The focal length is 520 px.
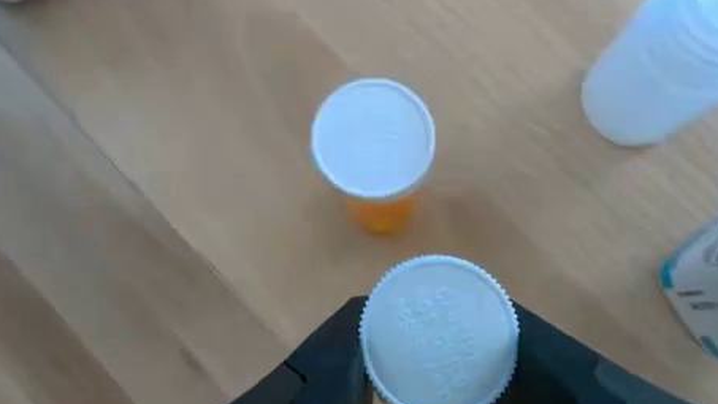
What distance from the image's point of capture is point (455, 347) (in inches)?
3.13

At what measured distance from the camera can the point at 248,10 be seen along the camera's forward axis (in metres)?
0.185

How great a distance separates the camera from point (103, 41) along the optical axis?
0.609 ft

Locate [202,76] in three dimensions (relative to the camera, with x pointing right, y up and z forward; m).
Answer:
(-0.053, 0.043, 0.181)

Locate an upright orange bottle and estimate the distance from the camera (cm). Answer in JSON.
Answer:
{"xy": [376, 157], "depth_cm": 10.8}

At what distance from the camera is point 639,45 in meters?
0.133

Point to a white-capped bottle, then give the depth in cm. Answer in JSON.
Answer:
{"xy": [438, 336], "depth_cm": 8.0}

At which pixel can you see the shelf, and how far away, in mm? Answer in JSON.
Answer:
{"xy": [103, 181], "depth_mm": 331}

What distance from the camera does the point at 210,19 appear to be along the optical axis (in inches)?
7.29

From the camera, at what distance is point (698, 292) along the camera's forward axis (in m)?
0.138

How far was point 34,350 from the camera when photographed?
310 mm

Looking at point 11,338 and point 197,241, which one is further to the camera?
point 11,338

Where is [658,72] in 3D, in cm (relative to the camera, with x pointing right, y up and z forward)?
(7.7, 3.3, 13.0)

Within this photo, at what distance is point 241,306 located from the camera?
164mm

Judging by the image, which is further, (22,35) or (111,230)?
(111,230)

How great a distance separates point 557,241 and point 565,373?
10.1 cm

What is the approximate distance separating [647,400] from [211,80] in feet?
0.529

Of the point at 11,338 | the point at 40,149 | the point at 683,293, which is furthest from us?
the point at 40,149

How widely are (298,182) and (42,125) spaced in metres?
0.255
